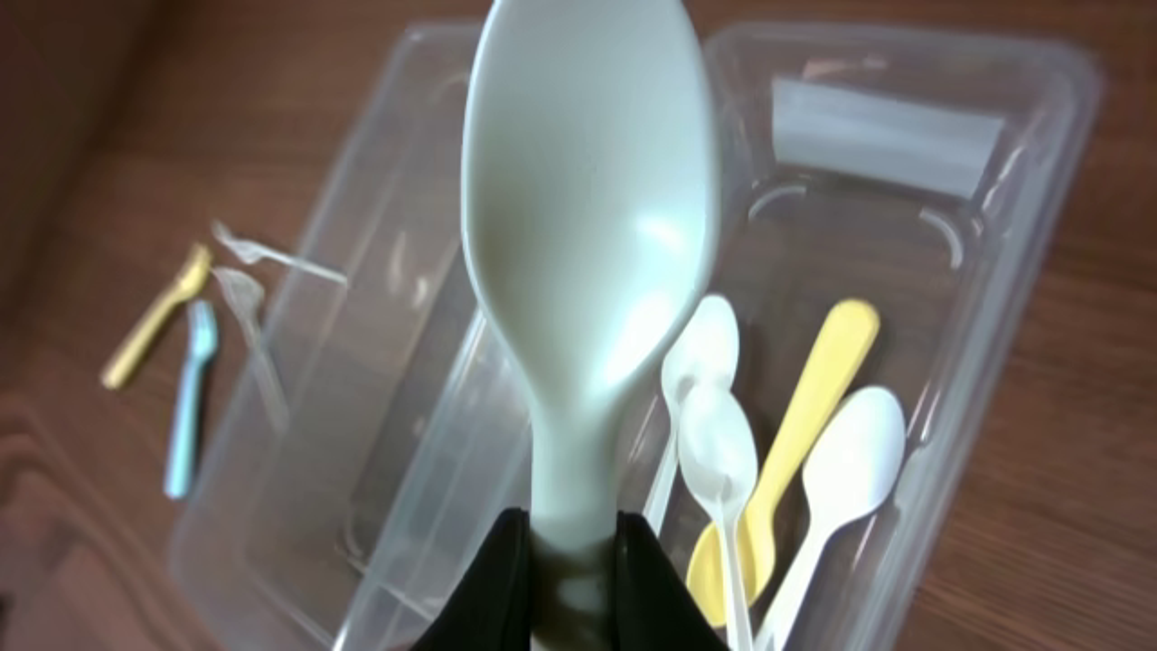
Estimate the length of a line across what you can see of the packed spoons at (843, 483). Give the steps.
True size: about 10.5 cm
Endpoints: (774, 599), (896, 396)
Size in pixels = sqrt((896 - 774)^2 + (599 - 396)^2) = 237 px
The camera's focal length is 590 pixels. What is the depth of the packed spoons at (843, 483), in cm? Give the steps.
Distance = focal length * true size / size in pixels = 590 * 10.5 / 237 = 26.1 cm
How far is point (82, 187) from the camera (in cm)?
67.6
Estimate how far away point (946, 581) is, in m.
0.24
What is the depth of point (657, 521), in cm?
29.1
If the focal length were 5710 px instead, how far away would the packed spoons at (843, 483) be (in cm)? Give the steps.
Distance = focal length * true size / size in pixels = 5710 * 10.5 / 237 = 253.0 cm
